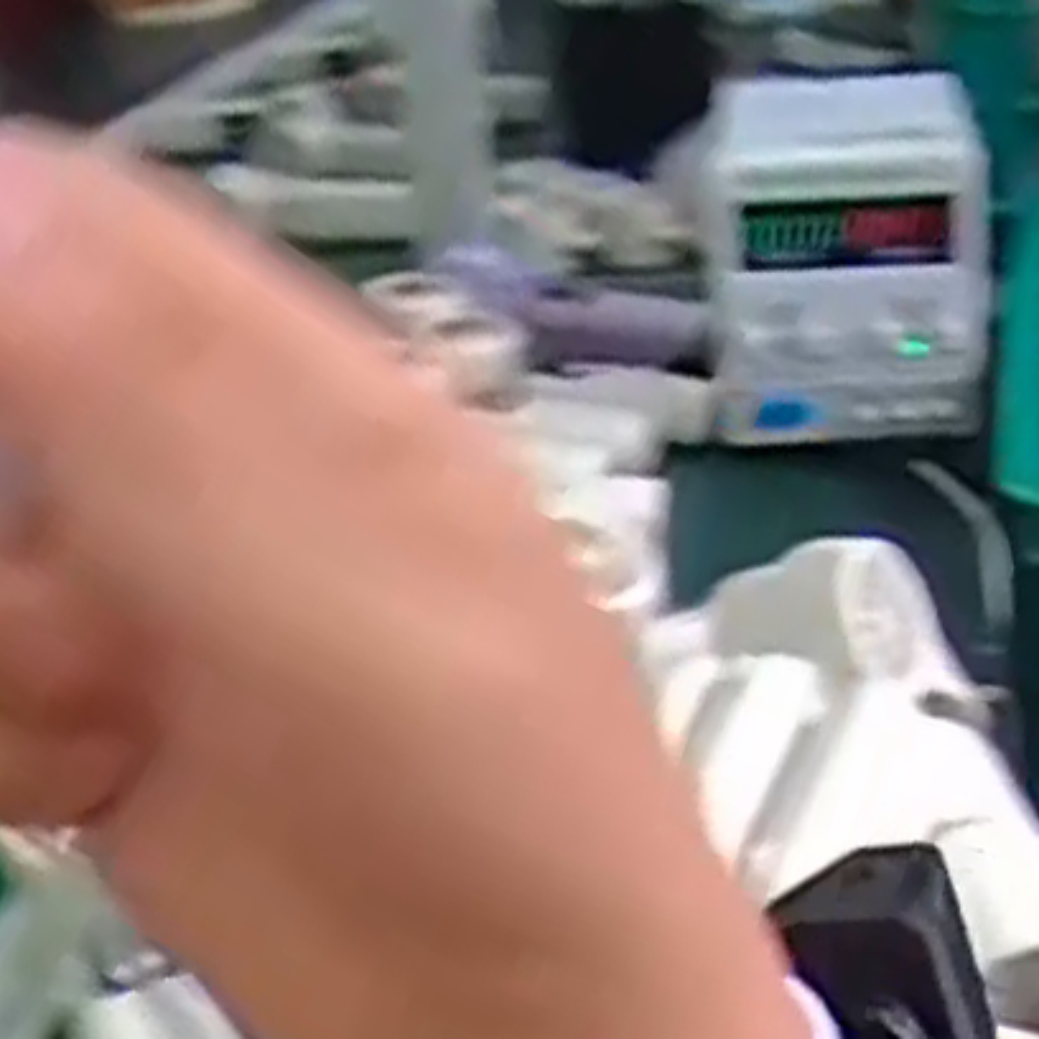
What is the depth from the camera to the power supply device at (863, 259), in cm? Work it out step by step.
Edges: (844, 77), (844, 441)
Physical size across the line of sight: about 19.2 cm
Size in the image = 441 - 77 = 364 px
Focal length: about 1770 px
Distance = focal length * physical size / size in the image = 1770 * 19.2 / 364 = 93.4 cm
